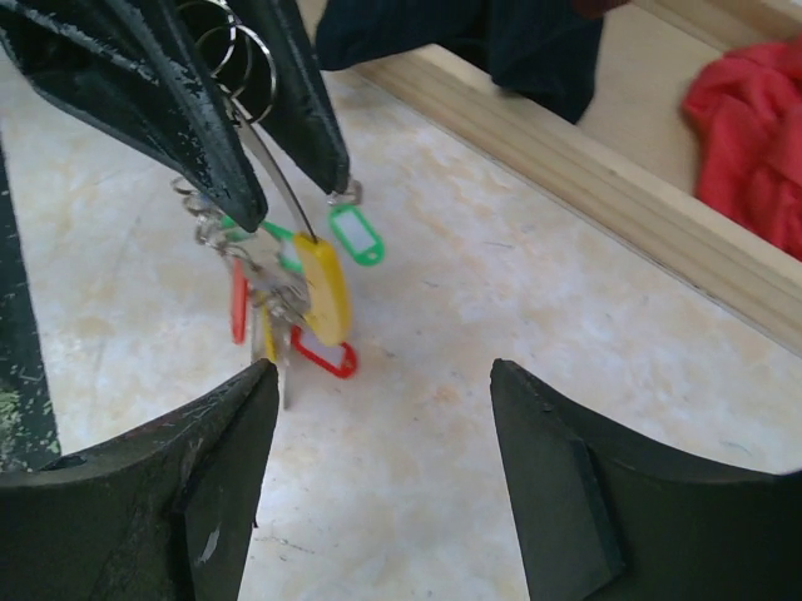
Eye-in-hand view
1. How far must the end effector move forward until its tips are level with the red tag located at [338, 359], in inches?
3.2 in forward.
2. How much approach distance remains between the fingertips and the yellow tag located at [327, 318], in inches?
Estimated 0.5 in.
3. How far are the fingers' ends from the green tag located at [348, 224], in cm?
roughly 19.4 cm
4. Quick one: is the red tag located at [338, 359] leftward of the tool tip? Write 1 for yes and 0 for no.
1
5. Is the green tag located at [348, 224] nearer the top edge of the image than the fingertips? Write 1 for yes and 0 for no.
1.
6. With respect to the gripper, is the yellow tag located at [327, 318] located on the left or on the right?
The answer is left.
